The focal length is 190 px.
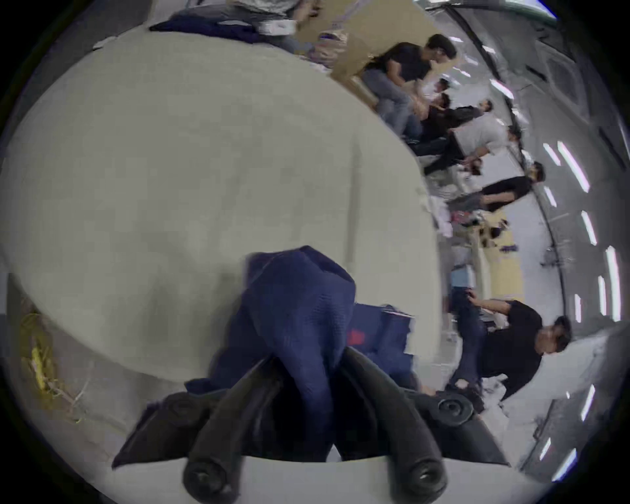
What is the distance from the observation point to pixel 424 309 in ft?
2.155

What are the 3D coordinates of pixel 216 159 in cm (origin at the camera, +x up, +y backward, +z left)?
(17.1, -28.2, 18.0)

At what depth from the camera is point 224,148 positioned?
29.4 cm

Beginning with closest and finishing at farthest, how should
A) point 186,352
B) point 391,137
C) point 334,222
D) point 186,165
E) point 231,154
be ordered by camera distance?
point 186,352, point 186,165, point 231,154, point 334,222, point 391,137

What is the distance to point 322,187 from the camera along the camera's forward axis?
42.5cm

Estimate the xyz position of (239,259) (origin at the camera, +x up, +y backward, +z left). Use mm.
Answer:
(-11, -278, 119)

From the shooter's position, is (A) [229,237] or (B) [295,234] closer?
(A) [229,237]

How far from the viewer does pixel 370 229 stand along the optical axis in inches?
19.99

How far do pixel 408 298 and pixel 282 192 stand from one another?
0.521 metres

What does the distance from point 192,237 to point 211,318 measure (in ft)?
0.406

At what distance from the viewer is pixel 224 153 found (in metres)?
0.292

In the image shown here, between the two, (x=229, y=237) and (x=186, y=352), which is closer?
(x=186, y=352)

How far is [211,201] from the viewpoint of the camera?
10.50 inches

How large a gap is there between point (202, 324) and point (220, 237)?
0.442ft

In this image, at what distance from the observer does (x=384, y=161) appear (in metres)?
0.706

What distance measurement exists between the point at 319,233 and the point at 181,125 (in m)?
0.369

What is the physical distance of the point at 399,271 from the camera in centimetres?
56.6

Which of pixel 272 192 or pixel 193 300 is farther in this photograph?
pixel 272 192

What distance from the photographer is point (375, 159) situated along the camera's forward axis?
65.4cm

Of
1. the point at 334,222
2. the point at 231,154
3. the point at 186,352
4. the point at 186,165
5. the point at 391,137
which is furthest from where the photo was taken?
the point at 391,137

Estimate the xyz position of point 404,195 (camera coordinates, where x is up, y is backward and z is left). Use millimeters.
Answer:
(258, -753, -404)

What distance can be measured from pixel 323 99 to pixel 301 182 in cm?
46.9

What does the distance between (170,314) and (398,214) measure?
0.726m
